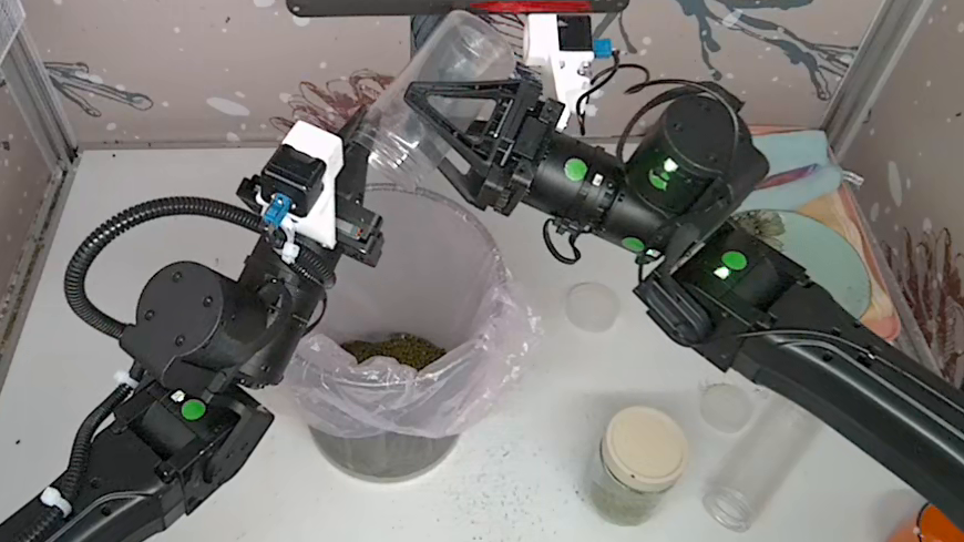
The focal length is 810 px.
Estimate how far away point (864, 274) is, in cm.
106.0
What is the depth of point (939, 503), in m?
0.458
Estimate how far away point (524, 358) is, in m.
0.768
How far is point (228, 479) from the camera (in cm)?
54.0
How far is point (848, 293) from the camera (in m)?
1.034
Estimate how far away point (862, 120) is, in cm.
121.6
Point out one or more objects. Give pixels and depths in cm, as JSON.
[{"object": "beige lidded bean jar", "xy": [642, 450], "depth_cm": 77.0}, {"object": "tall clear bean jar", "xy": [760, 446], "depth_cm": 91.9}, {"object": "mung beans in bin", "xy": [399, 346], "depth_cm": 99.5}, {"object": "mesh waste bin", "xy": [378, 457], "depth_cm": 84.9}]
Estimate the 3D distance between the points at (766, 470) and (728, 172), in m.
0.566
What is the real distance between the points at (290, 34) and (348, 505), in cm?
64.0
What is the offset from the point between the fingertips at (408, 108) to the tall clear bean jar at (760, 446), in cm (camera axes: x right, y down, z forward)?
40.3, 34.2, 33.7
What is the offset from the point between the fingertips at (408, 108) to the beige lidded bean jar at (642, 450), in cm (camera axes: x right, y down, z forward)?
22.4, 30.3, 18.9
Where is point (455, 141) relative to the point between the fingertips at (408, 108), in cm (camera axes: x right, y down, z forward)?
3.1, 2.9, -5.3
